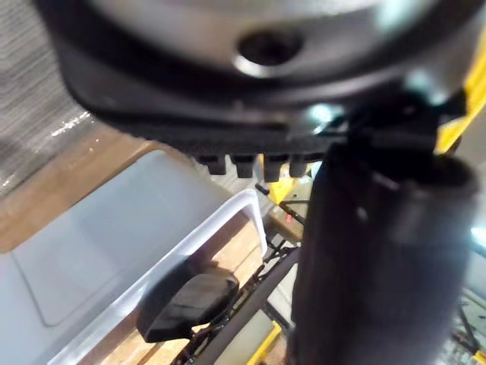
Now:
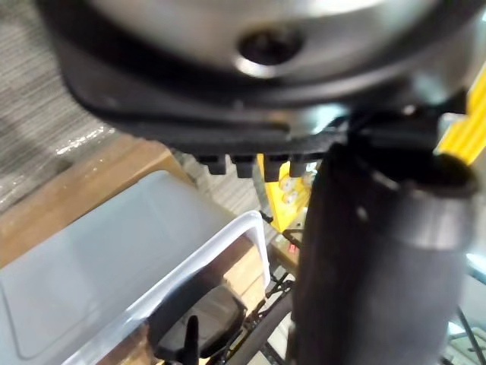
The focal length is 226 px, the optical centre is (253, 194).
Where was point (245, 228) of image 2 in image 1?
[241, 206]
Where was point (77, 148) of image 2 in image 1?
[71, 129]
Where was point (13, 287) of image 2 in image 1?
[28, 265]
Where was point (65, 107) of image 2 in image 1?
[55, 87]
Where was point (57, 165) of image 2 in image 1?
[53, 147]
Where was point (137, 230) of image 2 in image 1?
[139, 209]
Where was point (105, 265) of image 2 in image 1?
[113, 242]
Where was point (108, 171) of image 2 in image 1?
[105, 152]
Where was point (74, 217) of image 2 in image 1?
[77, 198]
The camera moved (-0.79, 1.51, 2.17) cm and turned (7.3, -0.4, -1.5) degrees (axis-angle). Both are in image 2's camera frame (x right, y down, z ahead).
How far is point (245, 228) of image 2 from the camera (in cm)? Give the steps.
Match in image 1: (241, 206)
Lens distortion: small
With the camera's turn undone = (241, 206) rotated by (-7.3, 0.4, 1.5) degrees = (242, 235)
Parallax in y = 235 - 228 = 7 px, too small to triangulate
Depth ~ 40.9 cm
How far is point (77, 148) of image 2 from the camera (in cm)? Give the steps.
Match in image 1: (71, 129)
Lens distortion: small
With the camera's turn undone = (71, 129) rotated by (-7.3, 0.4, 1.5) degrees = (80, 155)
Parallax in y = 155 - 148 = 7 px, too small to triangulate
Depth ~ 62.3 cm
